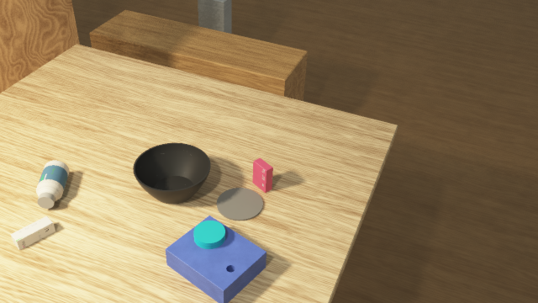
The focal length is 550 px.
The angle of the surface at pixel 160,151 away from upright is 20 deg.
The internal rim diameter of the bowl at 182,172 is 14 centimetres.
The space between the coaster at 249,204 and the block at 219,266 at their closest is 4 centimetres.
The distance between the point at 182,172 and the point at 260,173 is 17 centimetres.
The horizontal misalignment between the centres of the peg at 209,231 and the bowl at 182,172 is 19 centimetres.
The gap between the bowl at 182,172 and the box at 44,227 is 17 centimetres.
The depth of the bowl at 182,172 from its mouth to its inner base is 6 centimetres.
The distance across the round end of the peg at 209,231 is 5 centimetres.
